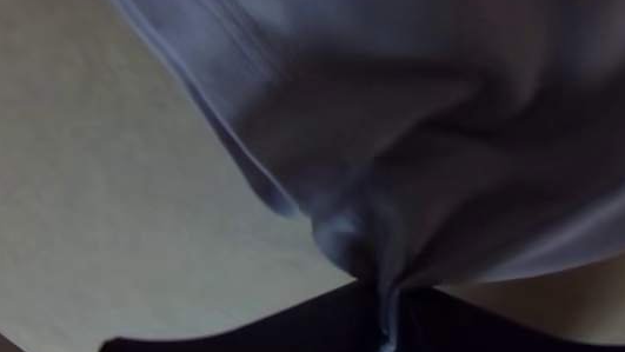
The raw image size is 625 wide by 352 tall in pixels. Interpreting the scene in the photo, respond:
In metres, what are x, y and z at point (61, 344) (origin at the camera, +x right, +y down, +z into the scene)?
(-0.160, 0.101, 0.201)

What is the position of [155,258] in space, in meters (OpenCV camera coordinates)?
(-0.056, 0.028, 0.135)

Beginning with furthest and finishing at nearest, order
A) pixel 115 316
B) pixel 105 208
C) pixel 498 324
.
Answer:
pixel 115 316
pixel 105 208
pixel 498 324

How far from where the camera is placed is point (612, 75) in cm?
7.5

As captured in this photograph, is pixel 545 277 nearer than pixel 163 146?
No

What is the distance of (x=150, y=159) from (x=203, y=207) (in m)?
0.021

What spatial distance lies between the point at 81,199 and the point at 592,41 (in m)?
0.153

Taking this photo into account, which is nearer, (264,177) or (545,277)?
(264,177)

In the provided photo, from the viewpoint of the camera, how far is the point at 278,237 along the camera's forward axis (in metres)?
0.122

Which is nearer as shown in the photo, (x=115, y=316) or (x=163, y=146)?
(x=163, y=146)

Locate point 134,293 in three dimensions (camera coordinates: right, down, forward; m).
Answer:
(-0.074, 0.047, 0.151)

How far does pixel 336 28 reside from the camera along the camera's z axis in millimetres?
80

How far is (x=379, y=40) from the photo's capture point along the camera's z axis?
80 mm

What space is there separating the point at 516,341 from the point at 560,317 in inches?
4.92

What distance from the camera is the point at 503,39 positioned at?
7.5cm

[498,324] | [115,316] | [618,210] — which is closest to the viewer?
[498,324]

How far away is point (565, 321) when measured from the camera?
144 mm

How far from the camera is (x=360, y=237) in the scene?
97 mm

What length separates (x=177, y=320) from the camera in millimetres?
159

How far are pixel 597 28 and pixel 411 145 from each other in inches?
2.02

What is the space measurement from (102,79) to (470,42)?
0.090 meters

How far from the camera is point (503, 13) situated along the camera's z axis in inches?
2.84

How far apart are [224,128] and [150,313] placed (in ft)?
0.348
